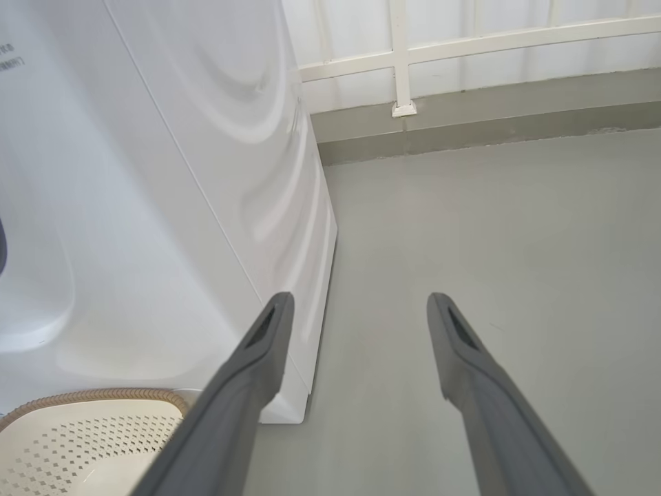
Q: At what distance from the camera does the point at column 42, row 420 appear?
A: About 42.1 cm
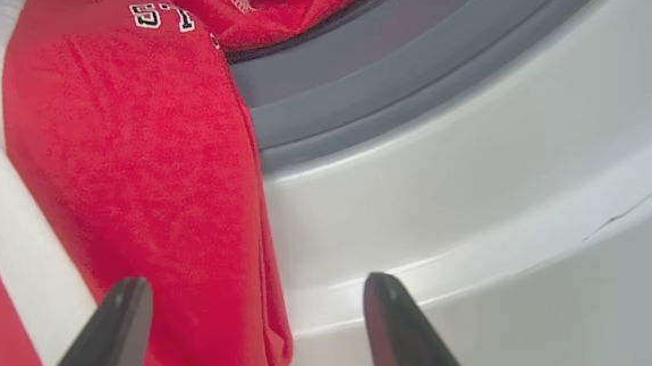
Q: At what distance from the camera does the point at column 254, row 124 appear?
A: About 17.3 cm
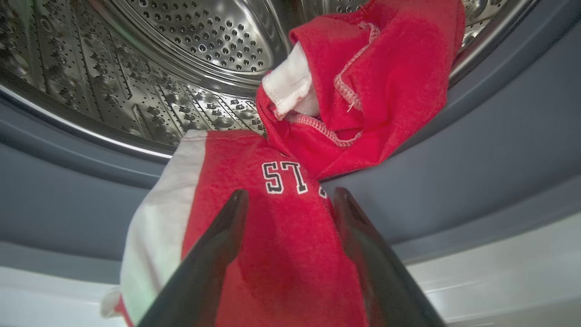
Q: At what distance from the camera does the point at column 72, row 212 appear?
A: About 12.3 cm
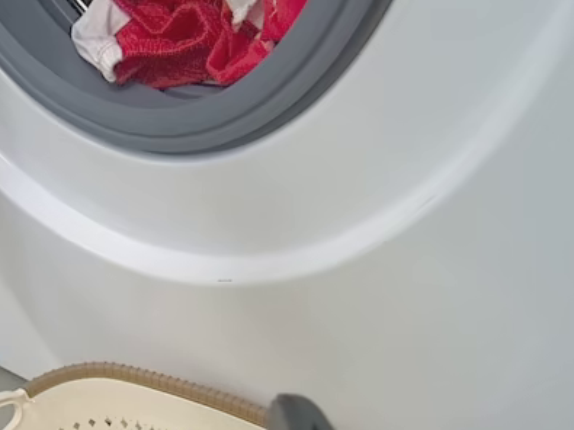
Q: At what distance from the camera does the point at column 221, row 163 appear?
A: About 40.5 cm
